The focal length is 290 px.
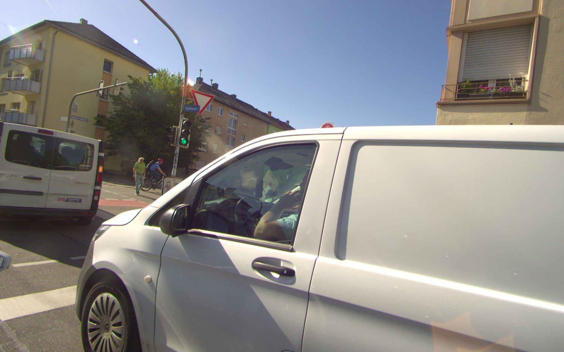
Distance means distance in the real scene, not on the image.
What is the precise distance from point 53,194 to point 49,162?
2.01 ft

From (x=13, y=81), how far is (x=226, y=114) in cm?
2426

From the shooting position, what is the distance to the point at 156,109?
26234 mm

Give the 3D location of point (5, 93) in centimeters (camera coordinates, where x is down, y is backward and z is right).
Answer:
(-932, -3104, -2977)

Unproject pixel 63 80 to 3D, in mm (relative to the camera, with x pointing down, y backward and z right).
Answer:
(-9127, -26605, -20221)

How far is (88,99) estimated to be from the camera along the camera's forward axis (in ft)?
93.6

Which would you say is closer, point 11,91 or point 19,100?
point 11,91

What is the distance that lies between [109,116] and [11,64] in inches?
451

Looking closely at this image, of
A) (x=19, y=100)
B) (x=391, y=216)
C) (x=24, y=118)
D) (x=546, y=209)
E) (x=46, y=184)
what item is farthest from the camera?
(x=19, y=100)

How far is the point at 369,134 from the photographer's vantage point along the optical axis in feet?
4.09

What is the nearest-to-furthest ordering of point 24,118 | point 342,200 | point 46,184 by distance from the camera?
point 342,200, point 46,184, point 24,118

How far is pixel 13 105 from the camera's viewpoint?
29.7 meters

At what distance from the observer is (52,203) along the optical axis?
224 inches

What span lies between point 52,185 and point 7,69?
37.3m

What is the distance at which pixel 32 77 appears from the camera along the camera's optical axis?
27238 mm

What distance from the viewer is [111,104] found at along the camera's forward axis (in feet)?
99.4

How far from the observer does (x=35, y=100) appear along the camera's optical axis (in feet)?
85.3

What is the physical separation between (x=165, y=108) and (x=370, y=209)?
31.1 m

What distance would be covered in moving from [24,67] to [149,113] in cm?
1388

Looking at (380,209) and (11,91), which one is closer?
(380,209)

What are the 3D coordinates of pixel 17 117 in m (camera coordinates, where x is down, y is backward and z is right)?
(-5.58, -25.24, -23.12)

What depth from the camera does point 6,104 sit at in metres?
30.2
